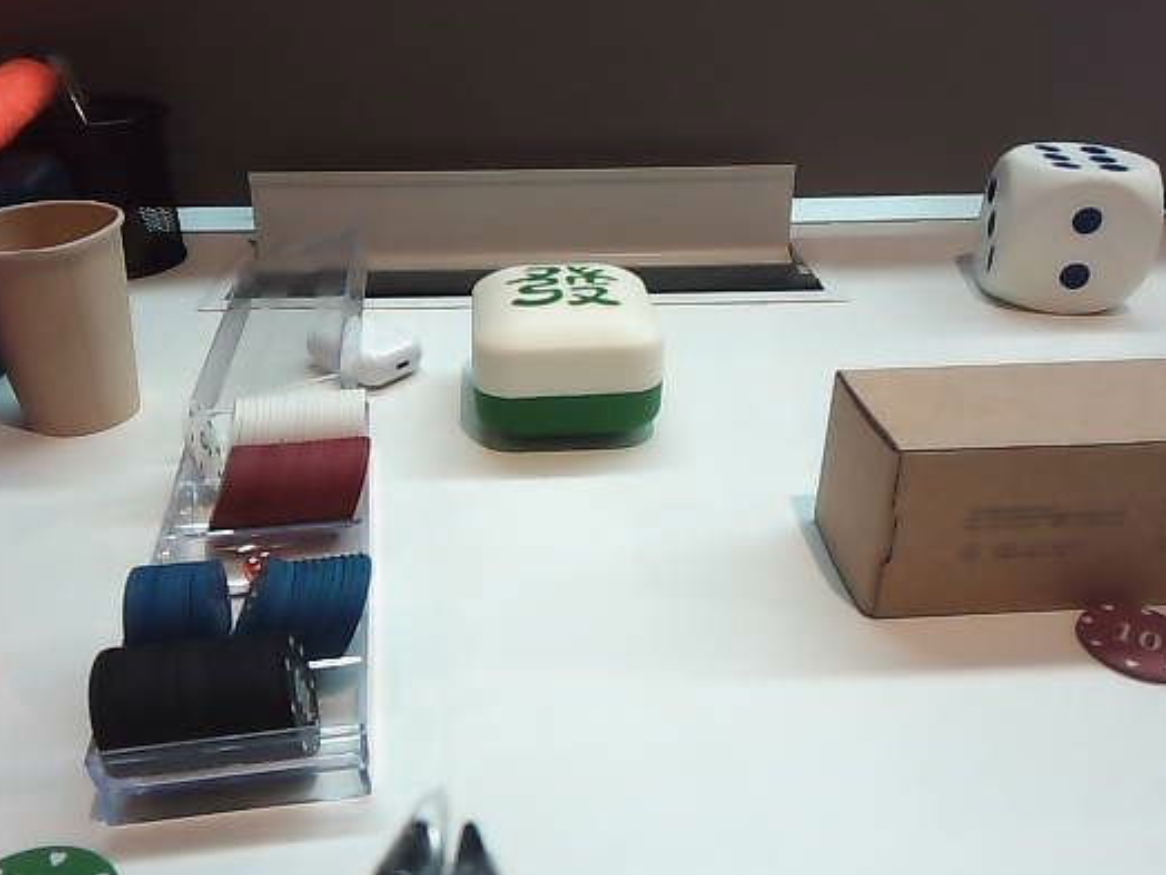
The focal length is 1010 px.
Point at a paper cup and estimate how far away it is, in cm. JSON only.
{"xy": [41, 261], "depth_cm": 42.8}
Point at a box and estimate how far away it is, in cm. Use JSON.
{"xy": [1004, 488], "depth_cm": 33.3}
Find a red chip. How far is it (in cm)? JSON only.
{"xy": [1133, 640], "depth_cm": 34.1}
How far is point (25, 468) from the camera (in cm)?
45.1
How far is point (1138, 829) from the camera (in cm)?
27.8
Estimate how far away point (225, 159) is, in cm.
70.3
